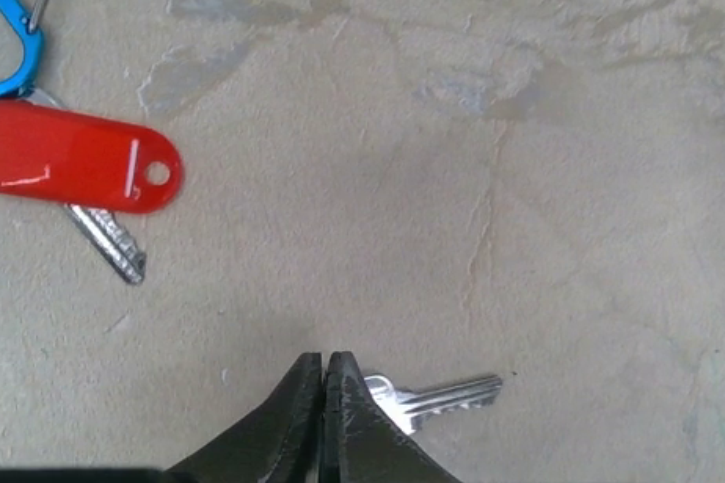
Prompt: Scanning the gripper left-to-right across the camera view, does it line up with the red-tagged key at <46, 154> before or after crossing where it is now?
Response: Before.

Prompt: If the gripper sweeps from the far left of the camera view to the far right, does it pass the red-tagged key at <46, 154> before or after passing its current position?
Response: Before.

